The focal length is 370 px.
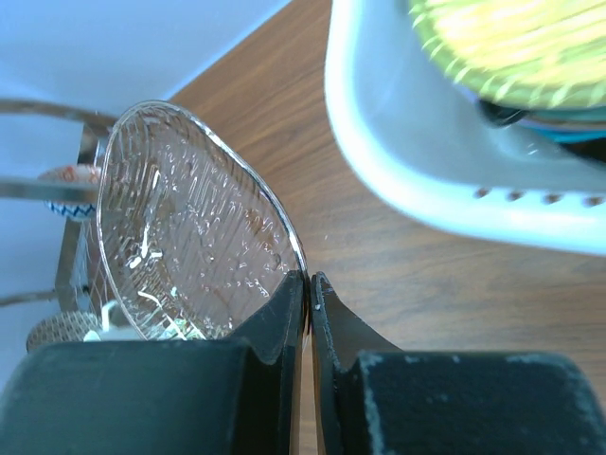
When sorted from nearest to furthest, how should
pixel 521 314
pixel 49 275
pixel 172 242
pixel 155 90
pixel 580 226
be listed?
1. pixel 580 226
2. pixel 172 242
3. pixel 521 314
4. pixel 155 90
5. pixel 49 275

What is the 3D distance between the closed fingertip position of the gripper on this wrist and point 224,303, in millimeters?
44

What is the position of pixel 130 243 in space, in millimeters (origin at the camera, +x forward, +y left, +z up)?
(185, 90, -5)

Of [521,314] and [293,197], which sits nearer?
[521,314]

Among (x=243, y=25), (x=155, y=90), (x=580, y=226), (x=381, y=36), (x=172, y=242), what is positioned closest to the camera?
(x=580, y=226)

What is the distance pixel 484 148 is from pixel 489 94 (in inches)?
4.75

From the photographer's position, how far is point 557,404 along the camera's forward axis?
3.1cm

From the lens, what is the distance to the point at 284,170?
41.6cm

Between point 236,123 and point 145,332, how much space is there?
0.343 m

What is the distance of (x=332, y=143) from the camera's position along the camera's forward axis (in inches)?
14.70

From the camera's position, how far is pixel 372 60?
0.201 metres

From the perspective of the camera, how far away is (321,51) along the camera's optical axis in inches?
15.17

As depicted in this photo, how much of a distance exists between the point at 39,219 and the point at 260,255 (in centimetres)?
74.5

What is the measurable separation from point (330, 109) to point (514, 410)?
0.585 feet

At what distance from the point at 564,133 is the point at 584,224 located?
93 mm

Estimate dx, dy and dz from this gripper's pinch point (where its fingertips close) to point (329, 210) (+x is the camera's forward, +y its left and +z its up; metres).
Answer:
(0.224, -0.021, 0.040)

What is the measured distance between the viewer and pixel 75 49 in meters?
0.462

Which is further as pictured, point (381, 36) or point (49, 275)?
point (49, 275)

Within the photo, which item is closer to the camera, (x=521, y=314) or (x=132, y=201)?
(x=132, y=201)

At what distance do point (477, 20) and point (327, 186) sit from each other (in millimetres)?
220

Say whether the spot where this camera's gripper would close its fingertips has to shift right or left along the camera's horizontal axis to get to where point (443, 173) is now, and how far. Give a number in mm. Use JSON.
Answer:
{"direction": "right", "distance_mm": 62}

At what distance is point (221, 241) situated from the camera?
0.537ft

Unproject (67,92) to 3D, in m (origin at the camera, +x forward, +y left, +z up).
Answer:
(0.549, 0.362, 0.210)

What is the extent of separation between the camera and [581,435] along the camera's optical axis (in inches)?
1.15

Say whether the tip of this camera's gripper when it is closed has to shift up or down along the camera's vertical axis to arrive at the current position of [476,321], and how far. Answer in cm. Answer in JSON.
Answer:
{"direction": "down", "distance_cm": 5.0}

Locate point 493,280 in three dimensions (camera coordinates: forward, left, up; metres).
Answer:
(0.275, -0.136, -0.035)

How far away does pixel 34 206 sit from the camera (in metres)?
0.695
